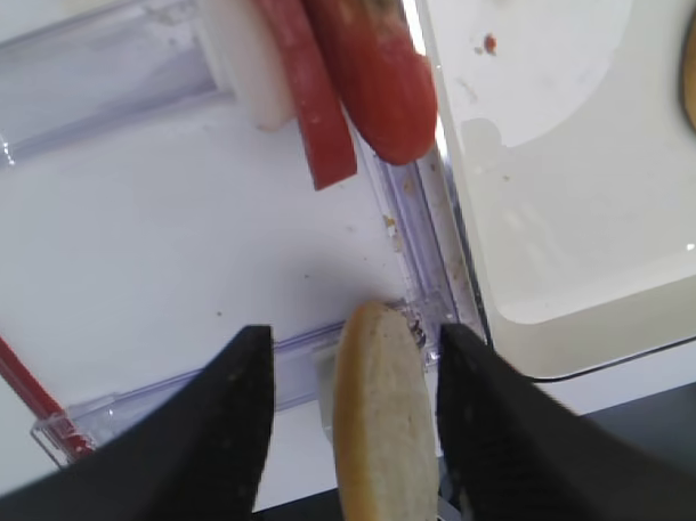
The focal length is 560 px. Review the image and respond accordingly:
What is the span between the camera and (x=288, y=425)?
0.26m

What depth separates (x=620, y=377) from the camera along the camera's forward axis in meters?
0.27

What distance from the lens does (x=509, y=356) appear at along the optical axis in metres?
0.23

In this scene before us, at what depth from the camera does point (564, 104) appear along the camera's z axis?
192 millimetres

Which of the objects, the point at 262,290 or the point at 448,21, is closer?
the point at 448,21

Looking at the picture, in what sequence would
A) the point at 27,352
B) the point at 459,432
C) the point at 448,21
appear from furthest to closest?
1. the point at 27,352
2. the point at 448,21
3. the point at 459,432

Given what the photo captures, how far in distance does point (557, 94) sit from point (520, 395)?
0.14 metres

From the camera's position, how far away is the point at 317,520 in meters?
0.30

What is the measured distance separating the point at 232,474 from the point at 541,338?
0.593 ft

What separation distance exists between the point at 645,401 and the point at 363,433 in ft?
0.72

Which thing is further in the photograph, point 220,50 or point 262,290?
point 262,290

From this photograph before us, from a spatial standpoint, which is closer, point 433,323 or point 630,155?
point 630,155

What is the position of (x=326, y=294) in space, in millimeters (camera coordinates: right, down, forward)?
(-9, 14, 226)

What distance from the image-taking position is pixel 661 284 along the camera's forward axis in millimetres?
239

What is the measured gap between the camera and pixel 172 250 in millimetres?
208

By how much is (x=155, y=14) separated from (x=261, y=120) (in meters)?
0.07

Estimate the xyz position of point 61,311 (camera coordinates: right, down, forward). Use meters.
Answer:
(-0.109, 0.019, 0.217)

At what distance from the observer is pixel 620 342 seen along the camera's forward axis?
0.752 feet

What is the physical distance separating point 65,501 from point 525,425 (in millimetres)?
56

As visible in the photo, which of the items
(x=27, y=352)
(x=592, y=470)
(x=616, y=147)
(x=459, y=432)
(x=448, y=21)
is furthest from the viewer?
(x=27, y=352)

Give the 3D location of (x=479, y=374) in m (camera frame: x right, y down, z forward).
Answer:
(0.022, 0.019, 0.093)

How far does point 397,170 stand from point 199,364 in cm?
11.7

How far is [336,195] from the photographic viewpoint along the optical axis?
0.20m
